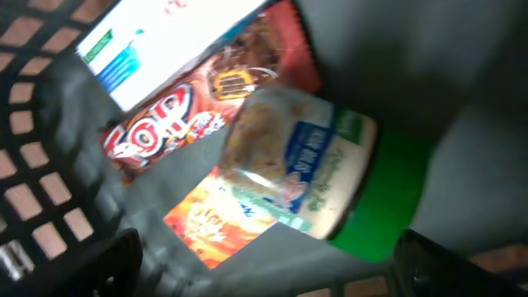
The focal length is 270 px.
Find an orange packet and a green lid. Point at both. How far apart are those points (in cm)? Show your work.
Orange packet: pixel (215, 220), depth ≈ 17.5 cm
Green lid: pixel (397, 206), depth ≈ 10.5 cm
Gap across the image ≈ 8.8 cm
Depth gap = 17.5 - 10.5 = 7.0 cm
Straight-line distance = sqrt(gap across the image^2 + depth gap^2) = sqrt(8.8^2 + 7.0^2) = 11.2 cm
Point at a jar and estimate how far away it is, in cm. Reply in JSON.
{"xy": [300, 166], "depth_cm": 10.5}
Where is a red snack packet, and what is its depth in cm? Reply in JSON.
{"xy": [177, 111], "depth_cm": 17.4}
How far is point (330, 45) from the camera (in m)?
0.15
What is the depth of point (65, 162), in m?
0.23
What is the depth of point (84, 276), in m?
0.07
